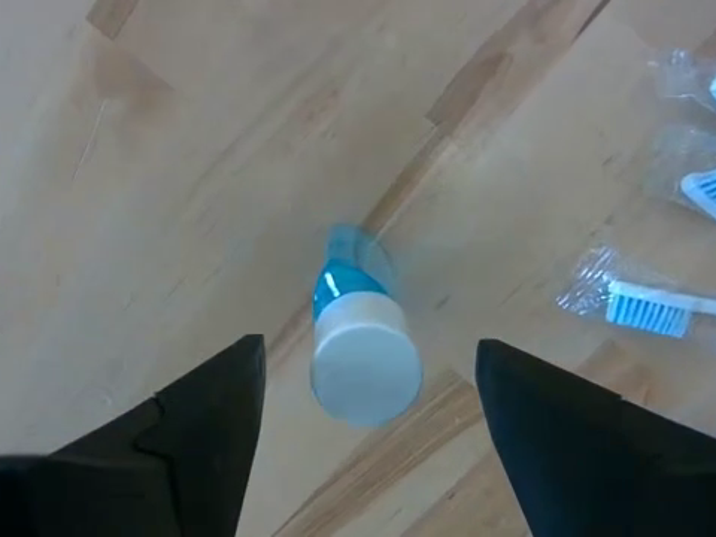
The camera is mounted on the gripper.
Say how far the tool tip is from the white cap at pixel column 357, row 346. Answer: 16 millimetres
